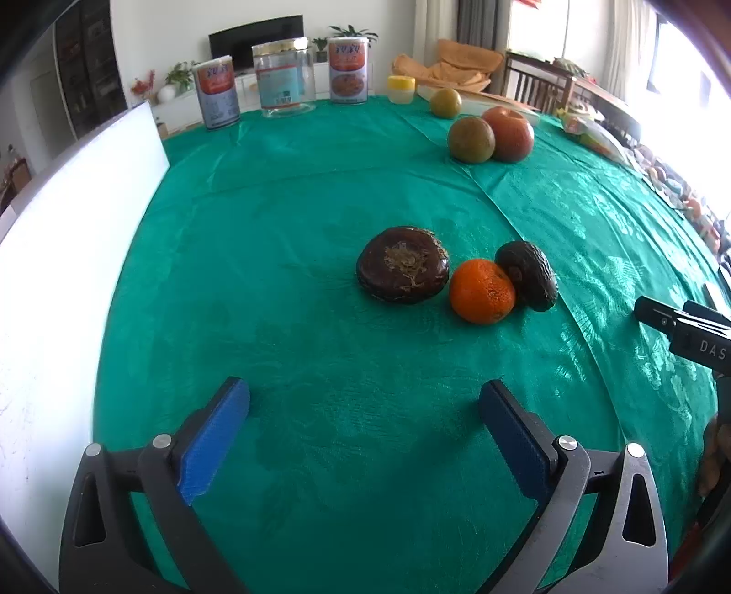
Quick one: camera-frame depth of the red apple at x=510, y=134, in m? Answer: 0.22 meters
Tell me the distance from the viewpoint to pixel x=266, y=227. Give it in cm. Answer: 18 centimeters
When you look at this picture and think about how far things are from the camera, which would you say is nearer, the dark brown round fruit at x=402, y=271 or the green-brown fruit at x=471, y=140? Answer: the dark brown round fruit
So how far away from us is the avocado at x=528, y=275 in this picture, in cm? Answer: 12 centimeters
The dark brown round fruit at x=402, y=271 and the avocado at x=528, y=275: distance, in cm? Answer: 6 centimeters
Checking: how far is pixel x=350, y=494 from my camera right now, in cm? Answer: 9 centimeters
